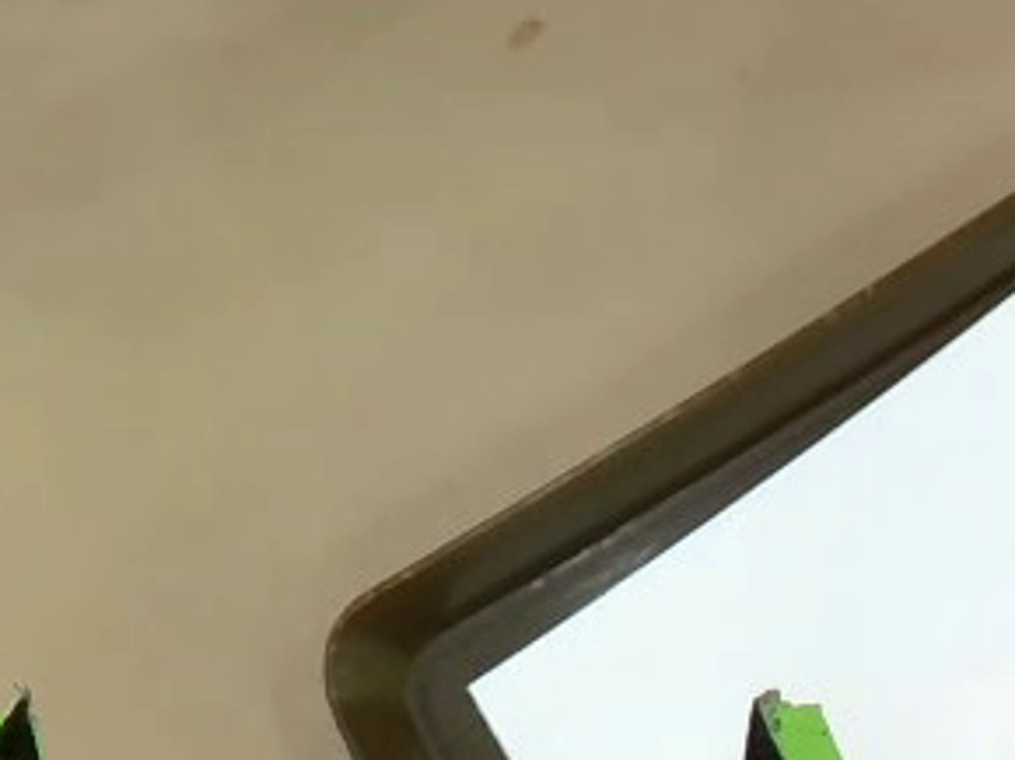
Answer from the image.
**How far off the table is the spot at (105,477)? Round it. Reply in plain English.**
The spot at (105,477) is 0 cm above the table.

